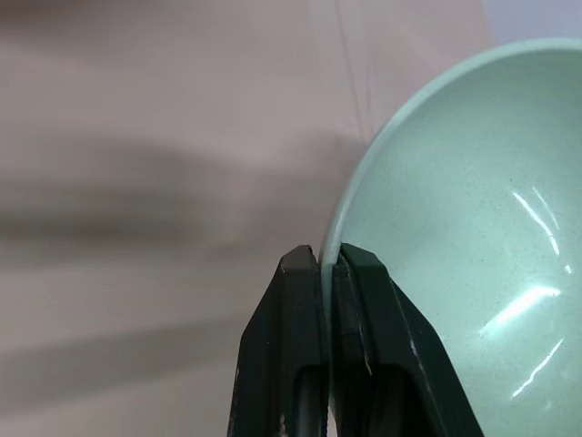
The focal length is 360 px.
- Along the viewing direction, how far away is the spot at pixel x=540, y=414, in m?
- Approximately 0.128 metres.
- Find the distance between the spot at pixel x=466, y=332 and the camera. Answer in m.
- Approximately 0.132 metres.
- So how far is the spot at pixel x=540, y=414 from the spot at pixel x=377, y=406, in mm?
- Approximately 110 millimetres.
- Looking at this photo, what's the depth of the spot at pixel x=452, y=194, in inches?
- Approximately 4.8 inches.
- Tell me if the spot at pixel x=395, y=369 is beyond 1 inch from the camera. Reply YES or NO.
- YES.
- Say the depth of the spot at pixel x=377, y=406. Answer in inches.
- Approximately 2.4 inches.
